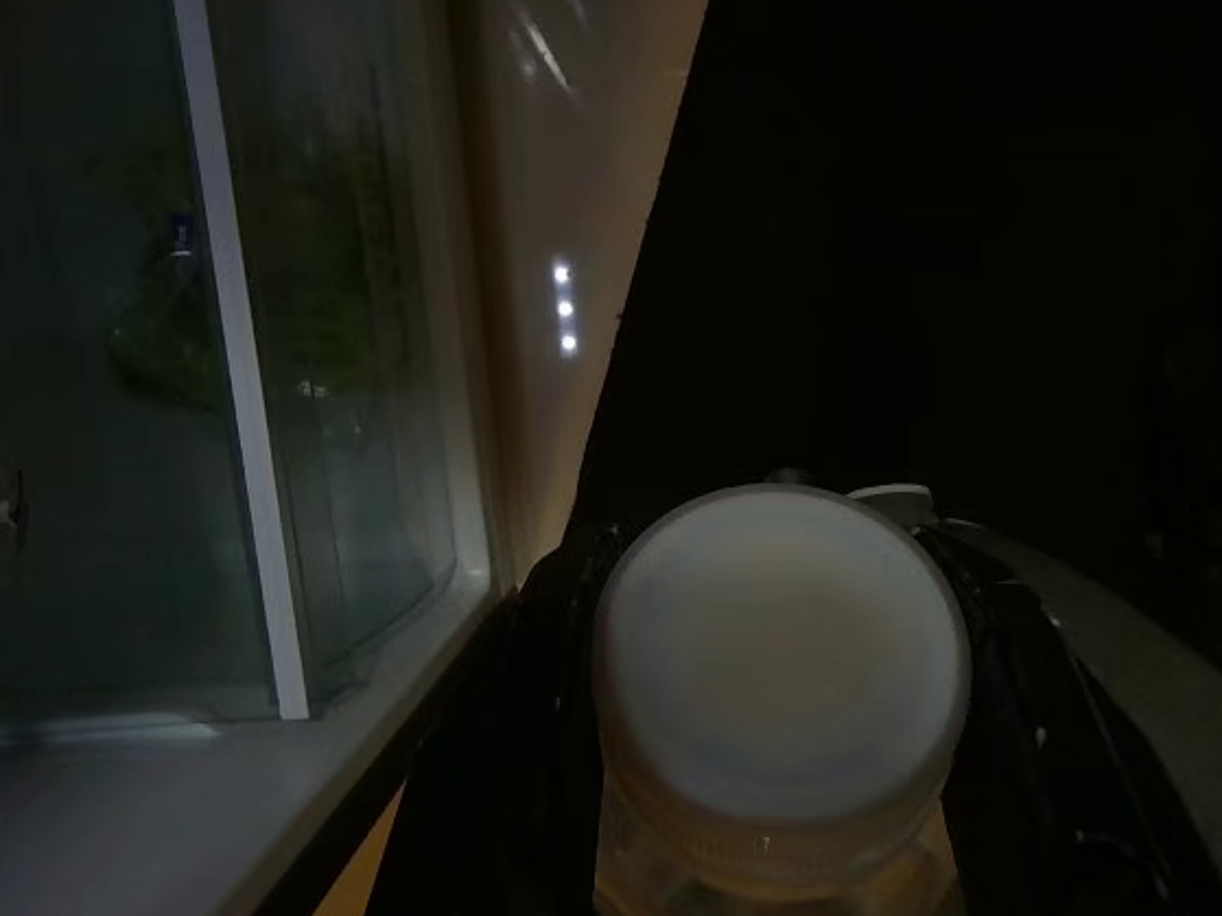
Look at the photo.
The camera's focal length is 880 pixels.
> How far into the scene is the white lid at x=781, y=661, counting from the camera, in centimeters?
8
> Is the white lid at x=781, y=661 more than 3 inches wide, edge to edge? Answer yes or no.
No
